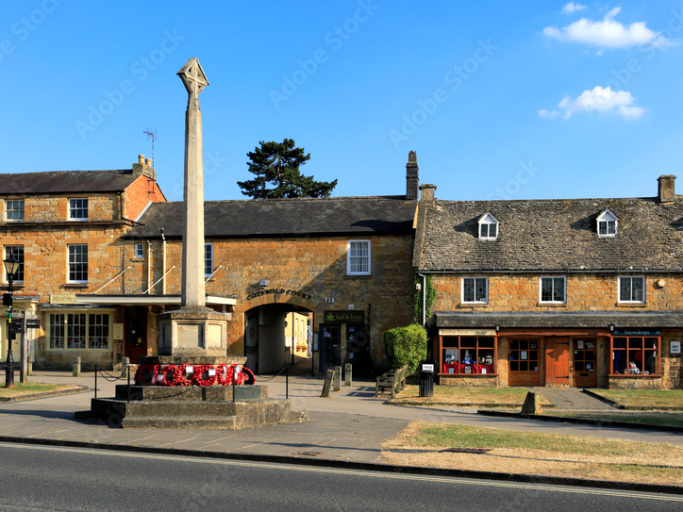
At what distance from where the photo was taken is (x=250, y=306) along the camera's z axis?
32268mm

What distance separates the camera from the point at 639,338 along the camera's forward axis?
92.7 feet

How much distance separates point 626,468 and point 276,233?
23.9 meters

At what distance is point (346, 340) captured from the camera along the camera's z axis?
3161 cm

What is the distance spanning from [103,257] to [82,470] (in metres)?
24.9

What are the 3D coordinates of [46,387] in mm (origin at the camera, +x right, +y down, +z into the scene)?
(-9366, 4169, 22862)

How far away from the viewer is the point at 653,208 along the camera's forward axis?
31.9m

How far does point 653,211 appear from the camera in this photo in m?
31.8

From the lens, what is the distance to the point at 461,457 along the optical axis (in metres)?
10.8

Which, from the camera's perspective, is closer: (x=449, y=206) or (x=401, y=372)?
(x=401, y=372)

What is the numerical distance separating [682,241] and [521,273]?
7.38 metres

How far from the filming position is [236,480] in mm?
9308

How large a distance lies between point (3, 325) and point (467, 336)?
21754 millimetres

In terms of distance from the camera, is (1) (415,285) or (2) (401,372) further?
(1) (415,285)

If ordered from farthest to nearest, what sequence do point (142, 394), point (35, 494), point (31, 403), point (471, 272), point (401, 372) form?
point (471, 272) > point (401, 372) > point (31, 403) > point (142, 394) > point (35, 494)

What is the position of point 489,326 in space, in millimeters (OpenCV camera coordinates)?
(6116, 2927, 28683)

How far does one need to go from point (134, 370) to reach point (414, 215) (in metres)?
14.1

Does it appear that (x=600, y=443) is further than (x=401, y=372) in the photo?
No

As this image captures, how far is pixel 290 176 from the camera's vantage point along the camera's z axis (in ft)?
195

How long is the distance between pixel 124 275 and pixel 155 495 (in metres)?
26.2

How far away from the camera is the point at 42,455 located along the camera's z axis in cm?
1110

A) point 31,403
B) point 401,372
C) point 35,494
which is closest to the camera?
point 35,494

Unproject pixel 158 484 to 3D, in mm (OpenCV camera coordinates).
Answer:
(-2317, 2890, 9044)
